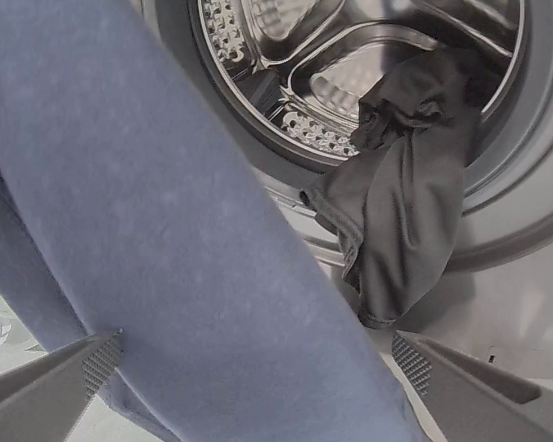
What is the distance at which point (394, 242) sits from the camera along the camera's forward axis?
217 mm

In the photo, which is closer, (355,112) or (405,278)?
(405,278)

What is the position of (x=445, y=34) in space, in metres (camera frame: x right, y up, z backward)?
(0.244, 0.252, -0.328)

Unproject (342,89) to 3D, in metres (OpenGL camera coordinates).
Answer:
(0.119, 0.227, -0.474)

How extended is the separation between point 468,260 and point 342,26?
1.226ft

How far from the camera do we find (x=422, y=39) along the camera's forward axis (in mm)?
346

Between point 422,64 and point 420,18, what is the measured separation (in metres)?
0.130

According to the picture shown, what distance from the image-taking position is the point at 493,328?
0.280m

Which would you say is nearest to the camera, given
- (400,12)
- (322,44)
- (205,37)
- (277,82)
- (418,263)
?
(418,263)

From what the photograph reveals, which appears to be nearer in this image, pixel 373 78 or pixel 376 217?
pixel 376 217

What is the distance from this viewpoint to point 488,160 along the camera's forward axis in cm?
17.1

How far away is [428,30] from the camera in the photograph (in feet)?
1.098

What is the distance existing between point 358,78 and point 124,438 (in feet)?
2.664

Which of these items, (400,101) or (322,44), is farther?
(322,44)

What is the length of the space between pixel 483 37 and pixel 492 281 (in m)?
0.325

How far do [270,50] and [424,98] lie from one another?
1.068 ft

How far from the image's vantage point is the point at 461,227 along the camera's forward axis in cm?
21.7

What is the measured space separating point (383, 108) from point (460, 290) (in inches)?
8.64

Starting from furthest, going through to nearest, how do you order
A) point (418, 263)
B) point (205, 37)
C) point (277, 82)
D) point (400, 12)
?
point (277, 82), point (400, 12), point (205, 37), point (418, 263)

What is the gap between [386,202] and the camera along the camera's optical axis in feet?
0.729

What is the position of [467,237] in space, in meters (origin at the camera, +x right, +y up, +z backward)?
(0.159, -0.017, -0.222)

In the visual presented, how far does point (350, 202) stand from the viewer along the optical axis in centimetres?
24.4

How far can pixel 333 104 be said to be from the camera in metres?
0.503
